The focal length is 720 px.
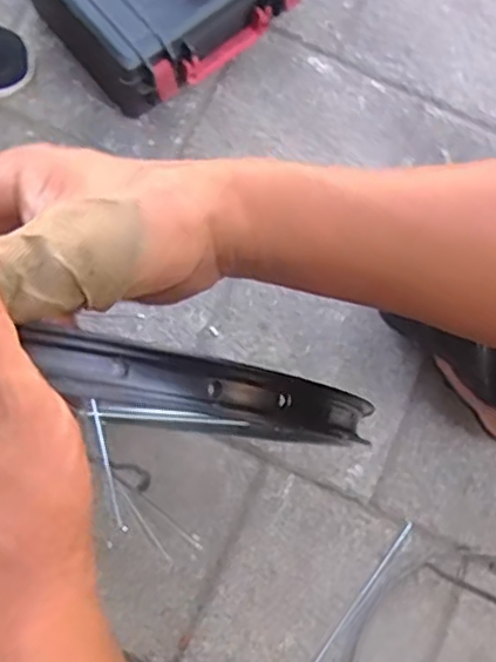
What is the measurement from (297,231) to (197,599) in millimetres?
543

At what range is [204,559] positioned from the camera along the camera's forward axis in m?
0.743

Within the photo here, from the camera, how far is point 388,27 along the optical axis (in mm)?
904

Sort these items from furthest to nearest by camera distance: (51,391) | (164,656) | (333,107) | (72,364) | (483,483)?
(333,107) → (483,483) → (164,656) → (72,364) → (51,391)

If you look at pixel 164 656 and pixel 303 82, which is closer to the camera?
pixel 164 656

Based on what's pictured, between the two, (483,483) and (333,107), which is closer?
(483,483)

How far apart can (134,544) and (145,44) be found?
516mm

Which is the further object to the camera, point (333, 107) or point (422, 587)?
point (333, 107)

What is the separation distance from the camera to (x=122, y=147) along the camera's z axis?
33.24 inches

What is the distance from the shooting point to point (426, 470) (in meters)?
0.787

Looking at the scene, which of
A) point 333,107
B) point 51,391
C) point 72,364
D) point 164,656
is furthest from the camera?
point 333,107

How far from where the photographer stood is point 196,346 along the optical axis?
777mm

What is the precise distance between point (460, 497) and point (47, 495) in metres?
0.642

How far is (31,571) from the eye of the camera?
0.223 metres

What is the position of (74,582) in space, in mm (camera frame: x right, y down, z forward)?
(-56, 82, 234)

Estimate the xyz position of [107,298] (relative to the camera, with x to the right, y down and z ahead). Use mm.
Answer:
(-54, -12, 275)

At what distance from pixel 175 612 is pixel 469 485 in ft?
1.118

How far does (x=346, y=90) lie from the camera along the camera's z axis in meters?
0.882

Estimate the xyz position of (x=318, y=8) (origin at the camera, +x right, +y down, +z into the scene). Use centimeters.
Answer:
(8.8, -40.2, 91.1)

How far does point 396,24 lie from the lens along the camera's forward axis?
2.972 feet

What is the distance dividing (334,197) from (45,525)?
0.540 feet

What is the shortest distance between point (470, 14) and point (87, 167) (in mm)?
793

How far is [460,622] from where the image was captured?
0.758 m
